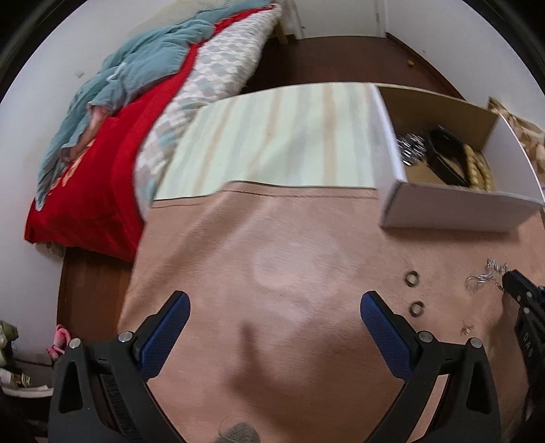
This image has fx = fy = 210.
Input: Quick one: depth of the surface at (315,55)?
Output: 1.171 metres
Input: How far off is the surface at (118,246) from whoever took this picture?
Output: 0.397 metres
Input: Estimate the distance that separates the surface at (276,58) and the surface at (330,286).
Output: 1.832 metres
